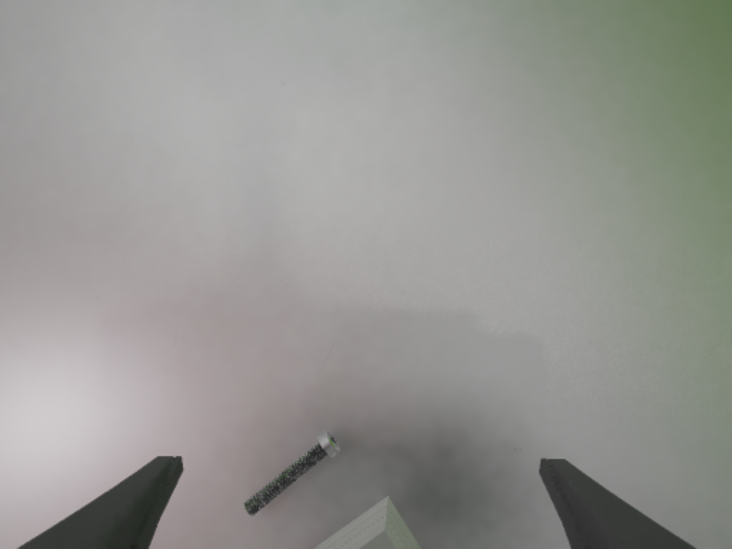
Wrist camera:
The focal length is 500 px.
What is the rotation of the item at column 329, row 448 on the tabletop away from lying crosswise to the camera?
38°

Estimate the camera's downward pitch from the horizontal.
78°

